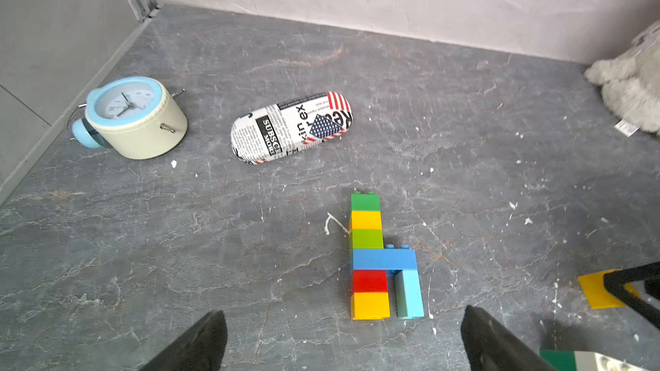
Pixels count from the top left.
Which direction, left or right, aligns the end effector with the green brick located at (363, 202)?

right

Need the left-right offset of the yellow brick located at (368, 304) wrt the fingertips. No need to be exact.

22 millimetres to the right

remaining fingertip advance to the green brick located at (363, 202)? No need to be exact.

about 171 millimetres

Is the alarm clock less than 500 millimetres away from the gripper tips or not?

yep

